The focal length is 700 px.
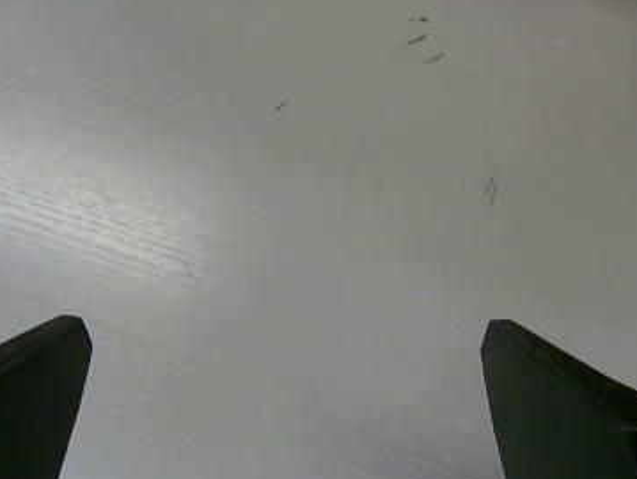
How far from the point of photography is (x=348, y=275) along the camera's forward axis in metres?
0.353

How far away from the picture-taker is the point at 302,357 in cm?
34.9

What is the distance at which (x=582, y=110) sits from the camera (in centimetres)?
36.4

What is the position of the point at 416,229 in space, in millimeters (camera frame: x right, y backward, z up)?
(50, -356, 5)

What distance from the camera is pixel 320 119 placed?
361 millimetres

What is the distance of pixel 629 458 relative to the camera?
0.267ft

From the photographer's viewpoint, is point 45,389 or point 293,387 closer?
point 45,389

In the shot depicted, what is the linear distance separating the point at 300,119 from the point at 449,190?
85mm

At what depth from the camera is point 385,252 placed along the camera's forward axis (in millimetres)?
355

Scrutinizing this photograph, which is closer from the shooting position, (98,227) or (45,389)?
(45,389)

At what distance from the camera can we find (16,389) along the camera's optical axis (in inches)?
4.47

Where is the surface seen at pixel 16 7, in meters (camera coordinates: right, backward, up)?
(-0.160, -0.365, 0.123)

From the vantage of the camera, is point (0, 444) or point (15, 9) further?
point (15, 9)

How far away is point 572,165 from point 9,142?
291mm

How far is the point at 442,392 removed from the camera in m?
0.348

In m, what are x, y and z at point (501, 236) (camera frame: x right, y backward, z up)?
(0.093, -0.357, 0.001)

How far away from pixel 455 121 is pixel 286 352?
0.147m

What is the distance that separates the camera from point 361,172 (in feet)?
1.177

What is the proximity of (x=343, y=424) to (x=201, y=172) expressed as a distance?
0.146m

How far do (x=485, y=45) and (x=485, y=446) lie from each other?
8.11 inches
